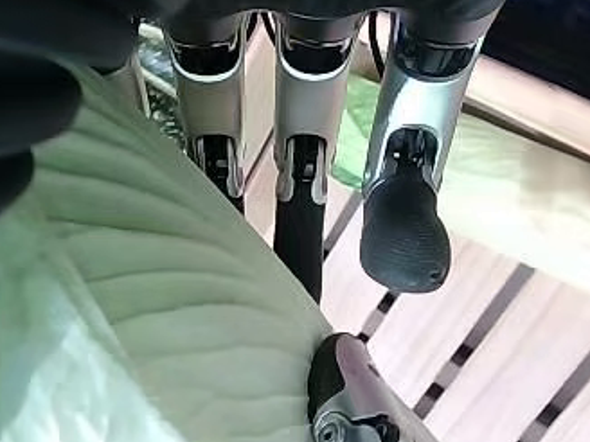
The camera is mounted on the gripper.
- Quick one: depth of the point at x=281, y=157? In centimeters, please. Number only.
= 16.4
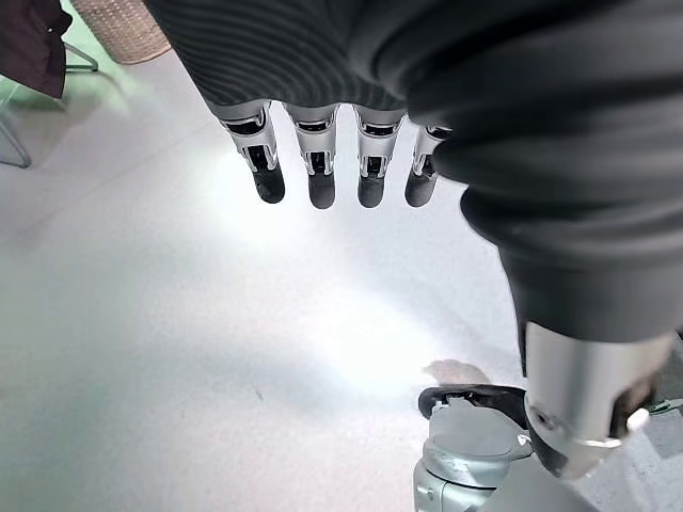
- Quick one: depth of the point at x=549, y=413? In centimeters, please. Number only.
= 6.9
